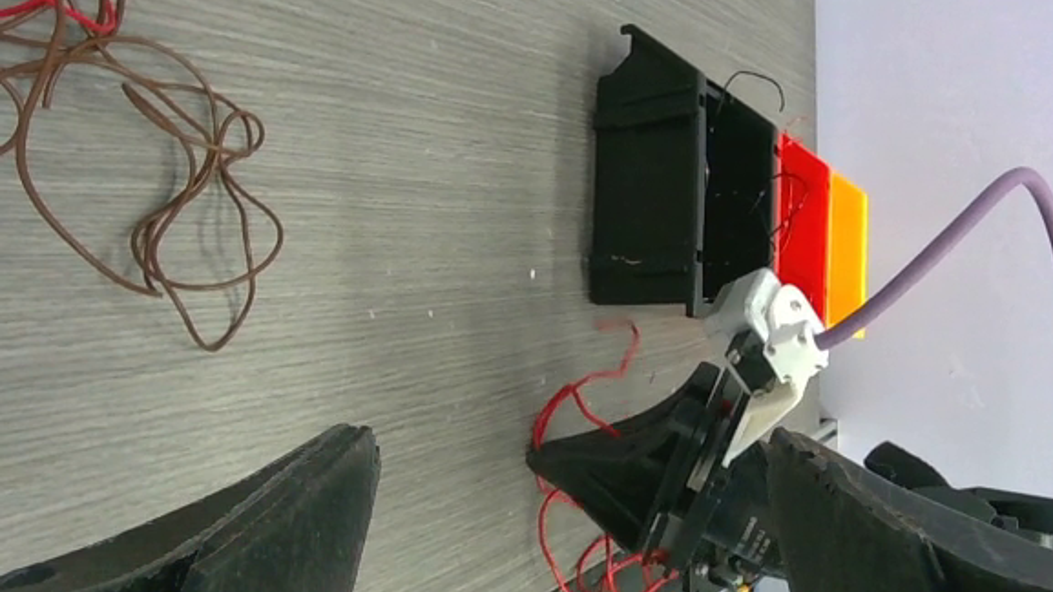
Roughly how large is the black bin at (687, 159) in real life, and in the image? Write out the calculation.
Real size ≈ 13.4 cm
Opposite edges: (681, 302), (688, 64)
Size in the image = √((688 - 681)² + (302 - 64)²) = 238 px
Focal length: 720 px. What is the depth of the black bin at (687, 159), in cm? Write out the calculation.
Distance from the camera = focal length · real size / size in the image = 720 · 13.4 / 238 = 40.5 cm
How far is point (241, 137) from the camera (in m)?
0.27
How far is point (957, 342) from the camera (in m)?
0.79
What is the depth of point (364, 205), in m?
0.31
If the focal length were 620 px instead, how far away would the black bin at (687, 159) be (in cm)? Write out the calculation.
Distance from the camera = focal length · real size / size in the image = 620 · 13.4 / 238 = 34.9 cm
